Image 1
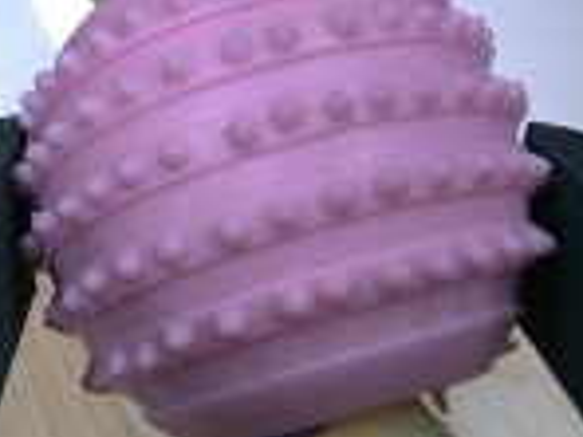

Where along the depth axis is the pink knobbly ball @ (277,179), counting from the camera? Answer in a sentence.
Looking through the camera, the pink knobbly ball @ (277,179) is about 2.8 inches away.
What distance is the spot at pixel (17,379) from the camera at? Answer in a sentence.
The picture puts the spot at pixel (17,379) at a depth of 12.2 inches.
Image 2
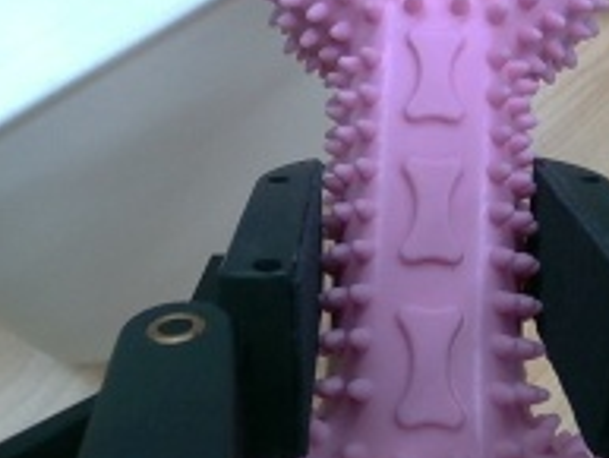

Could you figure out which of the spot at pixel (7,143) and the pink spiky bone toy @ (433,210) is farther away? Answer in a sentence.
Of the two, the spot at pixel (7,143) and the pink spiky bone toy @ (433,210), the farther is the spot at pixel (7,143).
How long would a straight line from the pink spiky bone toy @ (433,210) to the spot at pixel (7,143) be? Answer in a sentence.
Taking depth into account, the pink spiky bone toy @ (433,210) and the spot at pixel (7,143) are 3.7 inches apart.
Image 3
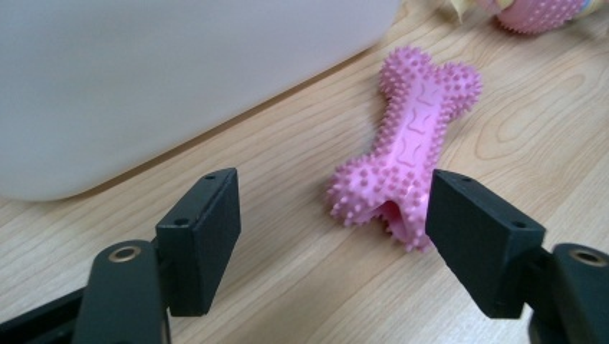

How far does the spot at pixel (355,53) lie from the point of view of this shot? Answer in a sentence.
The camera sees the spot at pixel (355,53) at a depth of 8.0 inches.
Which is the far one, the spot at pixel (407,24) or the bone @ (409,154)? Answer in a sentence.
For the spot at pixel (407,24) versus the bone @ (409,154), the deeper object is the spot at pixel (407,24).
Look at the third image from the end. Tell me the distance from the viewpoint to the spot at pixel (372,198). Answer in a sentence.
The z-distance from the camera to the spot at pixel (372,198) is 2.7 inches.
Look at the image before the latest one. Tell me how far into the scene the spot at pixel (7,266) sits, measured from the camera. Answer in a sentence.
The spot at pixel (7,266) has a depth from the camera of 7.0 inches.
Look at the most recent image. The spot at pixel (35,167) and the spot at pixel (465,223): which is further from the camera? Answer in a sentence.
Between the spot at pixel (465,223) and the spot at pixel (35,167), the one that lies farther from the camera is the spot at pixel (35,167).
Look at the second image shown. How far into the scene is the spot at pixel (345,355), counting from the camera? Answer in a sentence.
The spot at pixel (345,355) sits 3.2 inches from the camera.
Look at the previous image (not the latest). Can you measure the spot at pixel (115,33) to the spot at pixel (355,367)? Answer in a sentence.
The segment joining the spot at pixel (115,33) and the spot at pixel (355,367) has a length of 11.6 inches.
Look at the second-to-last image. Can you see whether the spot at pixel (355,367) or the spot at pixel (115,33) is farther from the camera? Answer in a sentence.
For the spot at pixel (355,367) versus the spot at pixel (115,33), the deeper object is the spot at pixel (115,33).
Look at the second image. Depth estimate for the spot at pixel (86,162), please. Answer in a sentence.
The spot at pixel (86,162) appears at a camera distance of 6.4 inches.
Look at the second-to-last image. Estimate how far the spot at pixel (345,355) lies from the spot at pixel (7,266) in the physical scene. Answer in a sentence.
Measured point to point, the spot at pixel (7,266) and the spot at pixel (345,355) are 5.0 inches apart.
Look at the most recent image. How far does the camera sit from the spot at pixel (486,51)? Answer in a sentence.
Relative to the camera, the spot at pixel (486,51) sits at a depth of 9.0 inches.
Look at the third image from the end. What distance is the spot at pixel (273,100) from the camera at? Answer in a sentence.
The picture puts the spot at pixel (273,100) at a depth of 2.8 inches.
